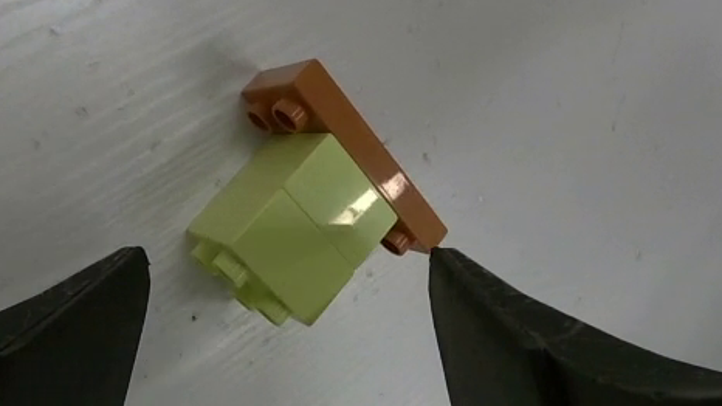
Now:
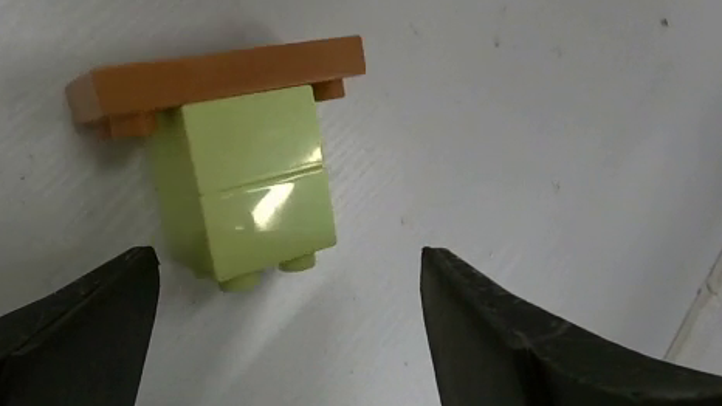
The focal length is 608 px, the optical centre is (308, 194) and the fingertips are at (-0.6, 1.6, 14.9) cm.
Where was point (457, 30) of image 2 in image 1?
[585, 111]
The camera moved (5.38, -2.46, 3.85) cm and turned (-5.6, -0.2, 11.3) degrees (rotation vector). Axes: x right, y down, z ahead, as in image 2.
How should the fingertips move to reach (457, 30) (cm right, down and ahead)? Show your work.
Match in image 1: (585, 111)
Lens distortion: small
With the camera's turn undone = (585, 111) rotated by (5.6, 0.2, -11.3) degrees = (566, -5)
Parallax in x = 566 - 457 = 109 px
Pixels from centre = 566 - 308 = 258 px
Depth = (focal length × move right - pixels from centre × move ahead) / parallax = (608 × 5.38 - 258 × 3.85) / 109 = (3271.04 - 993.3) / 109 = 2277.74 / 109 = 20.9 cm
Right of the camera = (x - centre x) × depth / focal length = (457 - 308) × 20.9 / 608 = 5.1 cm
Down from the camera = (y - centre y) × depth / focal length = (30 - 194) × 20.9 / 608 = -5.6 cm
From the fingertips = (right, down, depth) - fingertips = (5.1, -5.6, 20.9) - (-0.6, 1.6, 14.9) = (5.7, -7.2, 6.0) cm
If I closed now, would that point be between the fingertips? no
